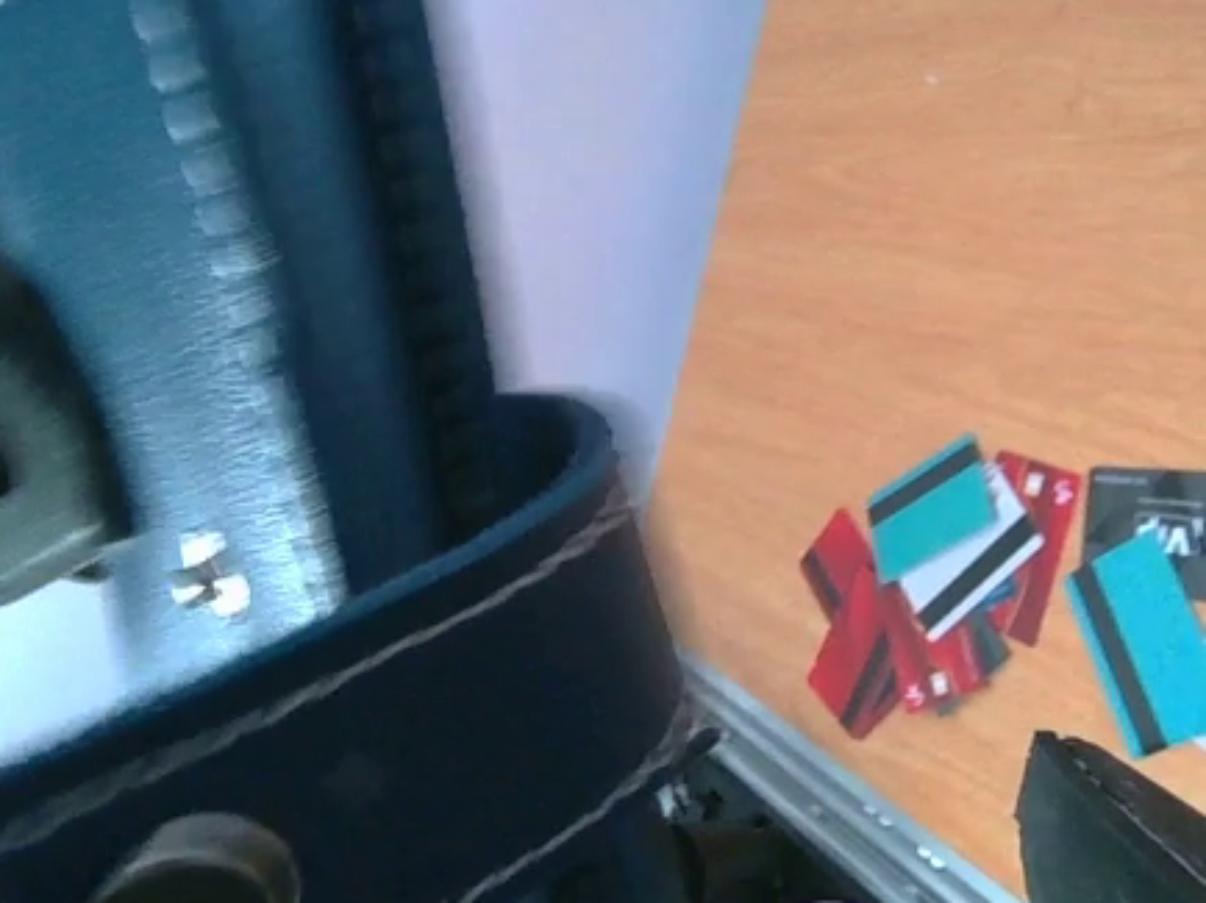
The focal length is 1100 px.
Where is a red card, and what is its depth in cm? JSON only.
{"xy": [1048, 487], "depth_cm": 52.2}
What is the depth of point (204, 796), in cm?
6.3
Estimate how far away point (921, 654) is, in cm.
57.5
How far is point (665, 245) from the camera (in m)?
0.883
